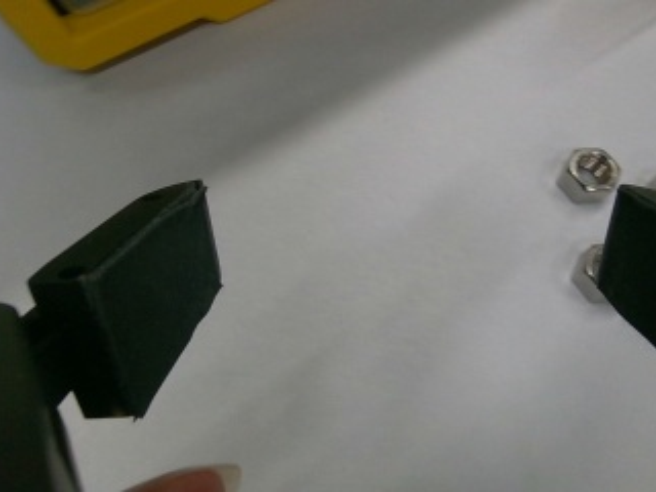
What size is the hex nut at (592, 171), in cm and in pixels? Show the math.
True size ≈ 2.3 cm
Opposite edges: (568, 195), (608, 156)
Size in pixels = √((608 − 568)² + (195 − 156)²) = 56 px
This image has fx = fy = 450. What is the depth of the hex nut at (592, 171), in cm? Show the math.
Distance = focal length × true size ÷ size in pixels = 450 × 2.3 ÷ 56 = 18.5 cm
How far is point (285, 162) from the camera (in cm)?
19.5
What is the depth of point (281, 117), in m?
0.205
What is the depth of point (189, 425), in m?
0.153
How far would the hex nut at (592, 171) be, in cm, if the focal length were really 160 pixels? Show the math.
Distance = focal length × true size ÷ size in pixels = 160 × 2.3 ÷ 56 = 6.6 cm
